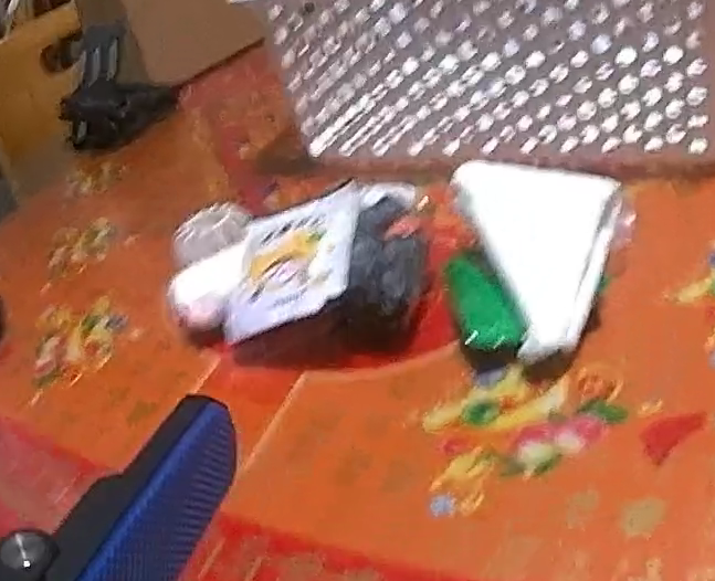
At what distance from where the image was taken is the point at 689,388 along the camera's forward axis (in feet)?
0.732

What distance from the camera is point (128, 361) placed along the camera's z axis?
0.327 meters

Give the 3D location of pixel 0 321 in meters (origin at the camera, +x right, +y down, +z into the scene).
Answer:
(-0.095, 0.011, 0.162)

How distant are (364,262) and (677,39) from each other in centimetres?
18.1

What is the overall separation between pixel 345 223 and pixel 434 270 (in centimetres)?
5.8

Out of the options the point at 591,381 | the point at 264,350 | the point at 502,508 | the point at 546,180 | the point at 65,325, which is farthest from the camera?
the point at 65,325

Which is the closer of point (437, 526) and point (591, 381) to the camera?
point (437, 526)

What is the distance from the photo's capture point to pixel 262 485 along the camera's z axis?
0.245 meters

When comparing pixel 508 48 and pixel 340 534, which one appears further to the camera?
pixel 508 48

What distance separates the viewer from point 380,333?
29.7 cm

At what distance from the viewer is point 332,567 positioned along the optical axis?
0.210 m

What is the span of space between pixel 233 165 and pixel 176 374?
0.218 meters

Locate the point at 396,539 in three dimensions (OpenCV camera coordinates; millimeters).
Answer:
(9, 81, 212)

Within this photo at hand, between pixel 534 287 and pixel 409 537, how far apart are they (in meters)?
0.103

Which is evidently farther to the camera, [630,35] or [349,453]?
[630,35]

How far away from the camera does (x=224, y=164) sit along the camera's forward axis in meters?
0.489

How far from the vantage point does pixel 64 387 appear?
323 millimetres

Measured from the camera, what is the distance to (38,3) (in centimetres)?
160.9

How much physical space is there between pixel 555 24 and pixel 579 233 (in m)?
0.119

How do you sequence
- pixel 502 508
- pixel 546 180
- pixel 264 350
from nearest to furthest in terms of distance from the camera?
pixel 502 508, pixel 546 180, pixel 264 350

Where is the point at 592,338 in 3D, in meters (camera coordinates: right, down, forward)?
(0.093, 0.020, 0.258)

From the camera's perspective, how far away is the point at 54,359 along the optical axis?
344mm

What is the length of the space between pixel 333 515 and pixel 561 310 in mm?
110
